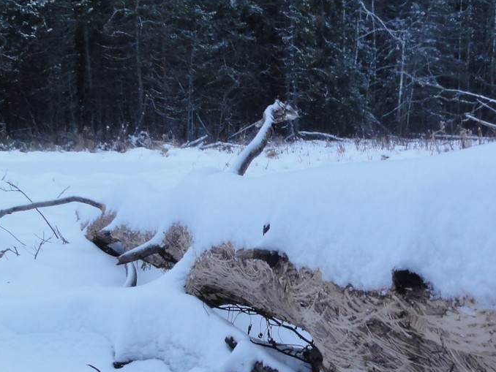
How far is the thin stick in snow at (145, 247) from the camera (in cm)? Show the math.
Edge pixels: (117, 263), (165, 234)
Actual span ≈ 31.0 cm
Span in pixels = √((165 - 117)² + (263 - 234)²) = 56 px
Focal length ≈ 550 px
Distance = focal length · actual span / span in pixels = 550 · 31.0 / 56 = 304.5 cm
